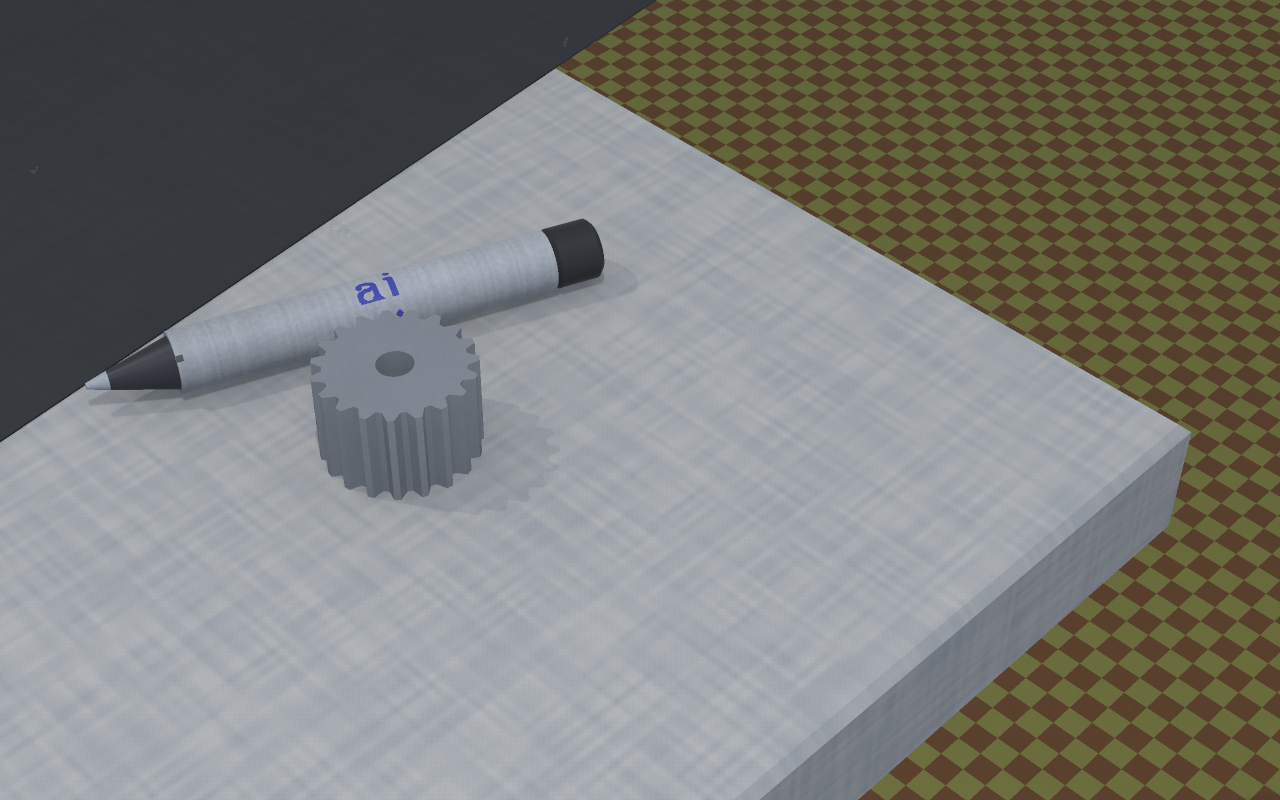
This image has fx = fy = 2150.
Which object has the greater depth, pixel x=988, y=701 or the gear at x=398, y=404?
pixel x=988, y=701
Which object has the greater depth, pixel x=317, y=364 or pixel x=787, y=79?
pixel x=787, y=79
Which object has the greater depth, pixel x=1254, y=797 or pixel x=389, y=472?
pixel x=1254, y=797
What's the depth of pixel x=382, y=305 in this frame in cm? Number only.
41.8
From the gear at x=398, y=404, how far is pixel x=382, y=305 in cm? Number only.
4.1
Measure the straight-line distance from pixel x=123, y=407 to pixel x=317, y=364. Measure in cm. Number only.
4.6
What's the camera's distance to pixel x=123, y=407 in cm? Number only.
41.1
